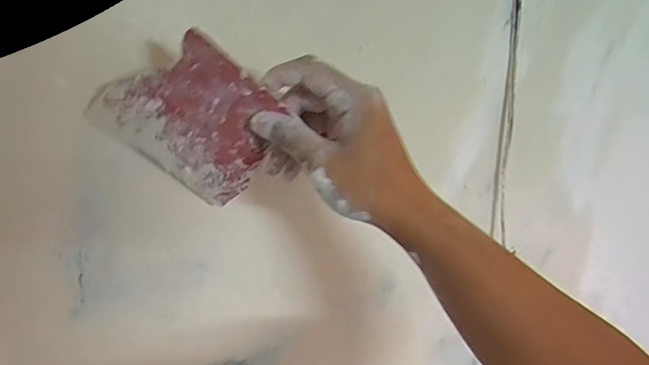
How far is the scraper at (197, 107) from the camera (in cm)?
35.4
